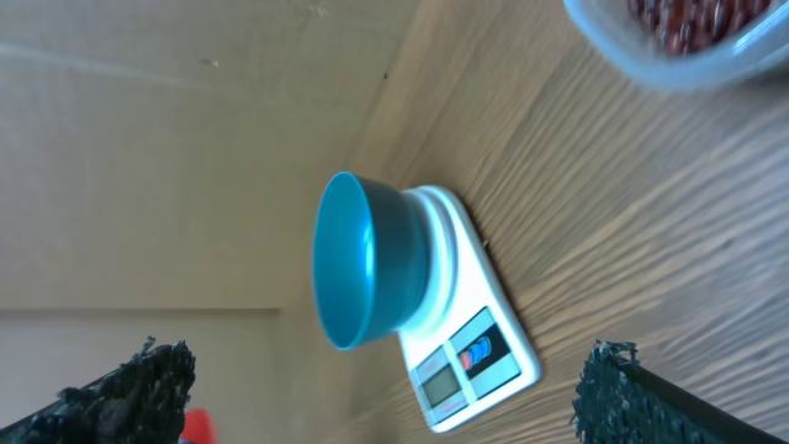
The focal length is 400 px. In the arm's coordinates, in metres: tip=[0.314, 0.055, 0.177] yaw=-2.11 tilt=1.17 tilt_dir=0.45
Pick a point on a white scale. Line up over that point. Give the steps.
White scale: pixel (472, 364)
Spot straight below the gripper: (765, 318)
Gap right in the picture ≈ -0.186 m
Gap up in the picture ≈ -0.061 m
Picture right, in the arm's axes = (cos(yaw), sin(yaw)) = (cos(-2.11), sin(-2.11)) = (-0.513, -0.858)
Picture up, in the arm's axes = (-sin(yaw), cos(yaw)) = (0.858, -0.513)
Move = gap right · picture right + gap up · picture up = -0.186 · (-0.513, -0.858) + (-0.061) · (0.858, -0.513) = (0.043, 0.191) m
Goal = tip + move = (0.314, 0.055) + (0.043, 0.191) = (0.357, 0.246) m
Distance to move = √(0.043² + 0.191²) = 0.196 m
Already lined up (within 0.02 m)? 0.196 ≥ 0.02, so no
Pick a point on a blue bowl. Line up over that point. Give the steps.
Blue bowl: pixel (376, 285)
Spot straight below the gripper: (765, 318)
Gap right in the picture ≈ -0.199 m
Gap up in the picture ≈ 0.005 m
Picture right, in the arm's axes = (cos(yaw), sin(yaw)) = (cos(-2.11), sin(-2.11)) = (-0.513, -0.858)
Picture up, in the arm's axes = (-sin(yaw), cos(yaw)) = (0.858, -0.513)
Move = gap right · picture right + gap up · picture up = -0.199 · (-0.513, -0.858) + 0.005 · (0.858, -0.513) = (0.106, 0.168) m
Goal = tip + move = (0.314, 0.055) + (0.106, 0.168) = (0.420, 0.223) m
Distance to move = √(0.106² + 0.168²) = 0.199 m
Already lined up (within 0.02 m)? 0.199 ≥ 0.02, so no
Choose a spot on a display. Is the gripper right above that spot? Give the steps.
Display: pixel (441, 386)
Spot straight below the gripper: (765, 318)
Gap right in the picture ≈ -0.230 m
Gap up in the picture ≈ -0.091 m
Picture right, in the arm's axes = (cos(yaw), sin(yaw)) = (cos(-2.11), sin(-2.11)) = (-0.513, -0.858)
Picture up, in the arm's axes = (-sin(yaw), cos(yaw)) = (0.858, -0.513)
Move = gap right · picture right + gap up · picture up = -0.230 · (-0.513, -0.858) + (-0.091) · (0.858, -0.513) = (0.040, 0.244) m
Goal = tip + move = (0.314, 0.055) + (0.040, 0.244) = (0.354, 0.299) m
Distance to move = √(0.040² + 0.244²) = 0.247 m
Lined up (within 0.02 m)? 0.247 ≥ 0.02, so no
